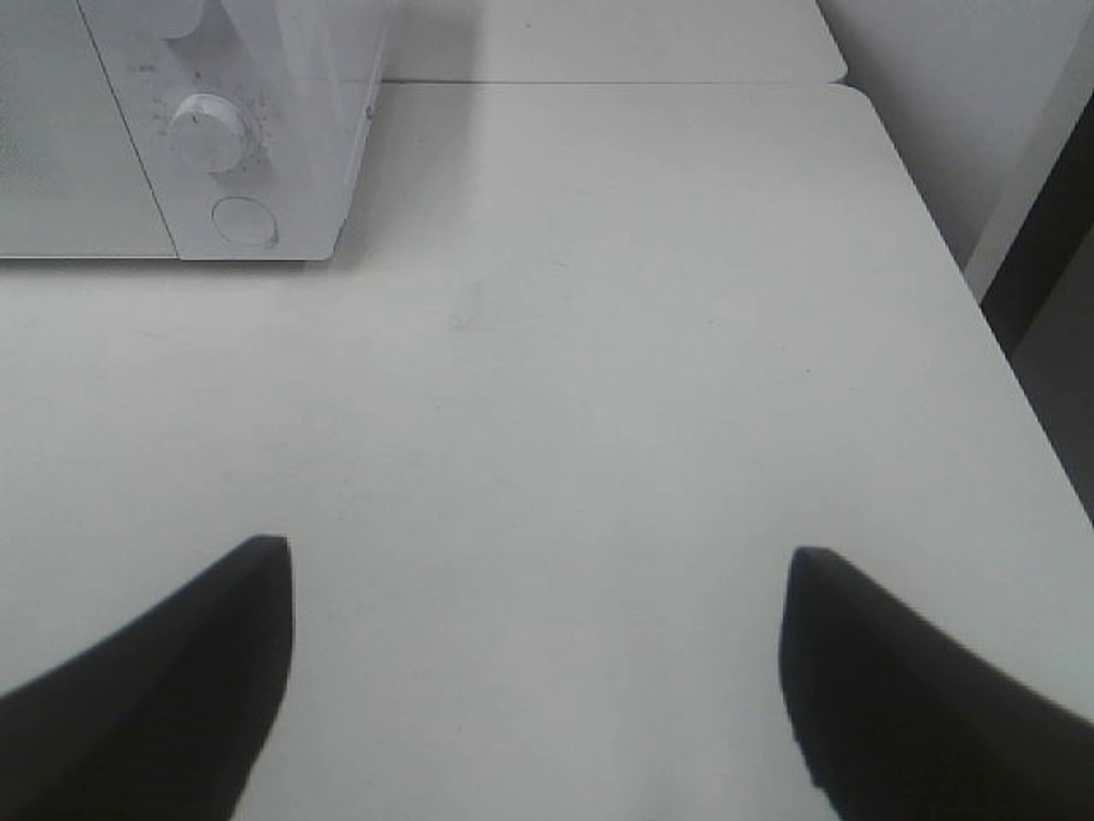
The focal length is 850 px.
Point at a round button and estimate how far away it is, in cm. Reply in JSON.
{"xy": [211, 135], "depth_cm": 44.1}
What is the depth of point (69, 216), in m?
0.497
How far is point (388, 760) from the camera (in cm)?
34.2
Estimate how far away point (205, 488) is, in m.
0.429
